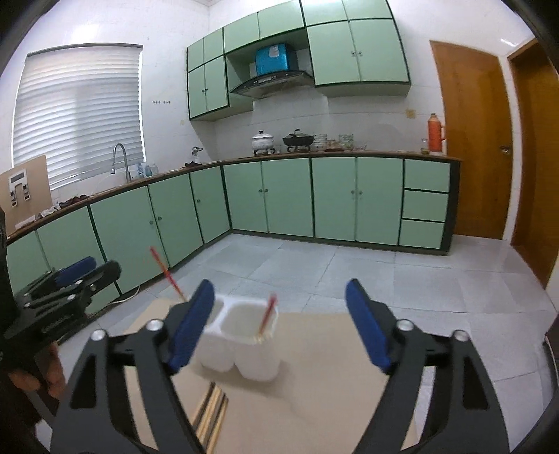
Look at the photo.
In camera coordinates, pixel <123, 240> has a depth of 1.20 m.
Pixel <279, 184> has a depth from the camera of 1.84 m.
Looking through the camera, pixel <440, 142> is about 1.23 m away.
